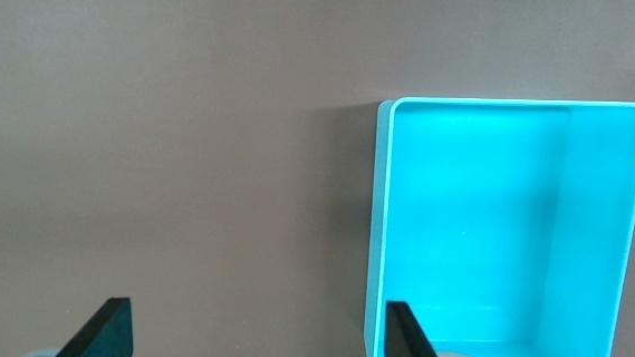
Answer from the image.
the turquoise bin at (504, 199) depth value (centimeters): 50.4
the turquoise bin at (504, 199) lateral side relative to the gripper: right
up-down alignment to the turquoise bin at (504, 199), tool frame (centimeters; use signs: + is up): -3.3
